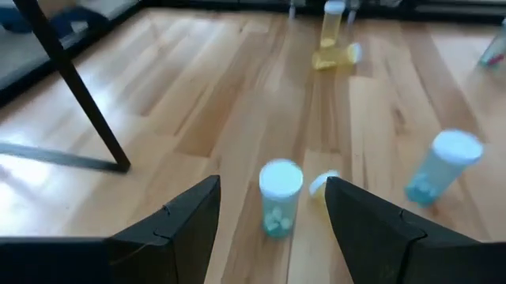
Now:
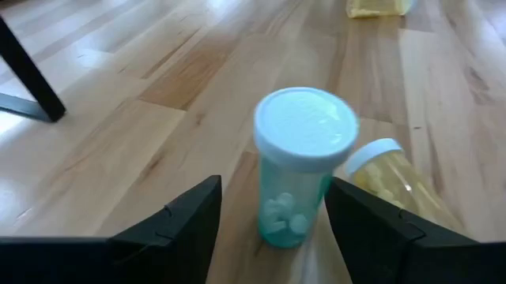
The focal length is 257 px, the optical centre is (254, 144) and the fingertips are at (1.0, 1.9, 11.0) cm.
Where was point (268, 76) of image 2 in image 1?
[259, 125]
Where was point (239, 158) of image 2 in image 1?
[247, 186]
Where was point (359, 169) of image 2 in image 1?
[316, 190]
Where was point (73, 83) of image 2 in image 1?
[127, 143]
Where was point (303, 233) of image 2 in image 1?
[288, 228]
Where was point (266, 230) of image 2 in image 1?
[268, 229]
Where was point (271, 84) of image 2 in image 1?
[262, 131]
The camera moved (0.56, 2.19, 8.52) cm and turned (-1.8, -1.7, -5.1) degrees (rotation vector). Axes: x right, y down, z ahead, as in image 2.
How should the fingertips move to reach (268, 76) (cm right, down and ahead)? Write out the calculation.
In image 1: (259, 125)
Lens distortion: small
With the camera's turn undone = (259, 125) rotated by (1.8, 1.7, 5.1) degrees = (269, 118)
Disparity in y = 118 - 76 = 42 px
Pixels from centre = 118 - 144 = -26 px
Depth = (focal length × move down - pixels from centre × move ahead) / disparity = (257 × 2.19 - (-26) × 8.52) / 42 = (562.83 - (-221.52)) / 42 = 784.35 / 42 = 18.7 cm
Right of the camera = (x - centre x) × depth / focal length = (268 - 254) × 18.7 / 257 = 1.0 cm
Down from the camera = (y - centre y) × depth / focal length = (76 - 144) × 18.7 / 257 = -4.9 cm
From the fingertips = (right, down, depth) - fingertips = (1.0, -4.9, 18.7) - (1.0, 1.9, 11.0) = (0.0, -6.8, 7.7) cm
Between the fingers? no
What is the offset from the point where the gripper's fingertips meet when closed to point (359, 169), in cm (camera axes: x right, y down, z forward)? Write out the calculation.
In image 1: (316, 190)
Lens distortion: small
With the camera's turn undone = (316, 190) rotated by (1.8, 1.7, 5.1) degrees = (320, 188)
Disparity in x = 320 - 359 = -39 px
Pixels from centre = 320 - 254 = 66 px
Depth = (focal length × move right - pixels from centre × move ahead) / disparity = (257 × 0.56 - 66 × 8.52) / (-39) = (143.92 - 562.32) / (-39) = -418.4 / (-39) = 10.7 cm
Right of the camera = (x - centre x) × depth / focal length = (359 - 254) × 10.7 / 257 = 4.4 cm
Down from the camera = (y - centre y) × depth / focal length = (169 - 144) × 10.7 / 257 = 1.0 cm
From the fingertips = (right, down, depth) - fingertips = (4.4, 1.0, 10.7) - (1.0, 1.9, 11.0) = (3.4, -0.9, -0.3) cm
Between the fingers? maybe
